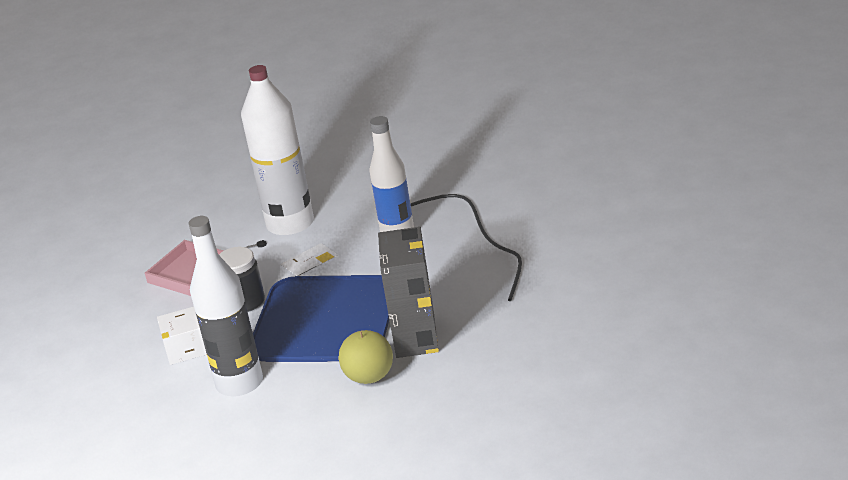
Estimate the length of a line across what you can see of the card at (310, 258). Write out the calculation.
Actual size ≈ 8.3 cm
Edges: (289, 270), (329, 249)
Size in the image = √((329 − 289)² + (270 − 249)²) = 45 px
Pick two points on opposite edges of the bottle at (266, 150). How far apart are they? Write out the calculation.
Actual size ≈ 8.5 cm
Edges: (250, 154), (298, 144)
Size in the image = √((298 − 250)² + (154 − 144)²) = 49 px
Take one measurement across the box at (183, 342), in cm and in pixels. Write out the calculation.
Actual size ≈ 8.0 cm
Edges: (175, 312), (188, 359)
Size in the image = √((188 − 175)² + (359 − 312)²) = 49 px
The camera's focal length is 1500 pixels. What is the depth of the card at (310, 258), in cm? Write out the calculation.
Depth = focal length × actual size ÷ size in the image = 1500 × 8.3 ÷ 45 = 276.7 cm
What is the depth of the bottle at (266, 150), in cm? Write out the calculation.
Depth = focal length × actual size ÷ size in the image = 1500 × 8.5 ÷ 49 = 260.2 cm
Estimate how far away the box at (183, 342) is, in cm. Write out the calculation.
Depth = focal length × actual size ÷ size in the image = 1500 × 8.0 ÷ 49 = 244.9 cm
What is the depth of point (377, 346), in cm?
227.2
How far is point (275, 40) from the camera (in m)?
3.348
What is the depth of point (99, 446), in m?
2.269
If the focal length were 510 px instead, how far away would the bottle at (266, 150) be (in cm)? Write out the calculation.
Depth = focal length × actual size ÷ size in the image = 510 × 8.5 ÷ 49 = 88.5 cm
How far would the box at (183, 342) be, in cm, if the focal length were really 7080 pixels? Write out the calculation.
Depth = focal length × actual size ÷ size in the image = 7080 × 8.0 ÷ 49 = 1155.9 cm
